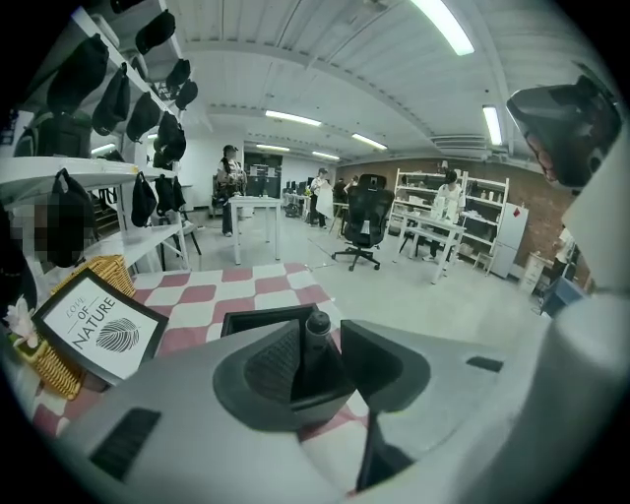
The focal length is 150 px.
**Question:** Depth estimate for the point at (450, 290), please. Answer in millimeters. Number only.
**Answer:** 1478

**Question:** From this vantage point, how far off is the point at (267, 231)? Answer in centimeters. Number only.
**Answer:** 250.9

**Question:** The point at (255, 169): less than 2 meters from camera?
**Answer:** No

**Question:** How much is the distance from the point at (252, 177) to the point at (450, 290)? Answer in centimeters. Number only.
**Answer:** 607.7

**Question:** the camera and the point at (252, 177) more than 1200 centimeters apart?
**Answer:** No

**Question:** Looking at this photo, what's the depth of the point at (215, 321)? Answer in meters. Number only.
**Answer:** 0.232

